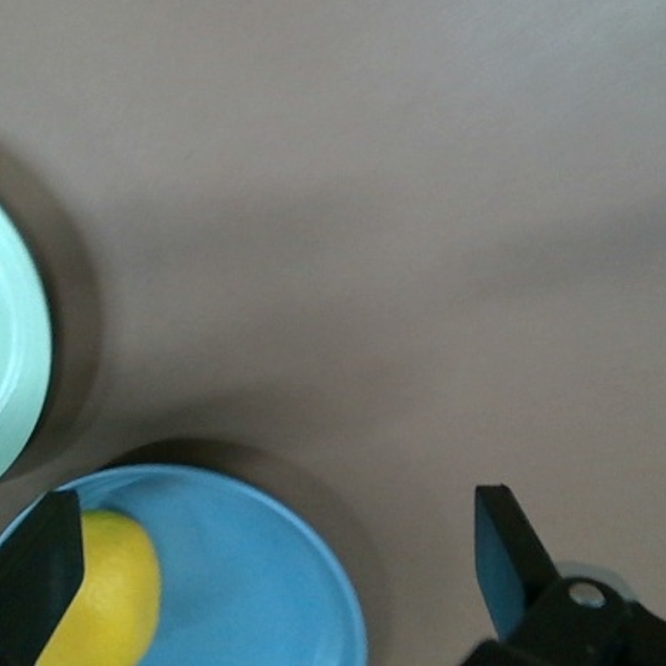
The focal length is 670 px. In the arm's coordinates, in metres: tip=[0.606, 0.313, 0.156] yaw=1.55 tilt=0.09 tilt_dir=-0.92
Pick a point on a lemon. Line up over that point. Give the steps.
Lemon: at (106, 627)
Going straight down, the gripper lands at: (321, 323)
Error right in the image ≈ -0.092 m
Error up in the image ≈ -0.123 m
Image right, in the arm's axes = (cos(yaw), sin(yaw)) = (cos(1.55), sin(1.55)) = (0.021, 1.000)
Image up, in the arm's axes = (-sin(yaw), cos(yaw)) = (-1.000, 0.021)
Move = error right × image right + error up × image up = -0.092 × (0.021, 1.000) + (-0.123) × (-1.000, 0.021) = (0.121, -0.095) m
New position = tip + move = (0.606, 0.313) + (0.121, -0.095) = (0.727, 0.218) m
Length of the move = √(0.121² + (-0.095)²) = 0.154 m
Lined up already (within 0.02 m)? 0.154 ≥ 0.02, so no
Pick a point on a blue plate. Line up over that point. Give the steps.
Blue plate: at (256, 592)
Going straight down, the gripper lands at: (321, 323)
Error right in the image ≈ -0.033 m
Error up in the image ≈ -0.136 m
Image right, in the arm's axes = (cos(yaw), sin(yaw)) = (cos(1.55), sin(1.55)) = (0.021, 1.000)
Image up, in the arm's axes = (-sin(yaw), cos(yaw)) = (-1.000, 0.021)
Move = error right × image right + error up × image up = -0.033 × (0.021, 1.000) + (-0.136) × (-1.000, 0.021) = (0.135, -0.036) m
New position = tip + move = (0.606, 0.313) + (0.135, -0.036) = (0.741, 0.277) m
Length of the move = √(0.135² + (-0.036)²) = 0.140 m
Lined up already (within 0.02 m)? 0.140 ≥ 0.02, so no
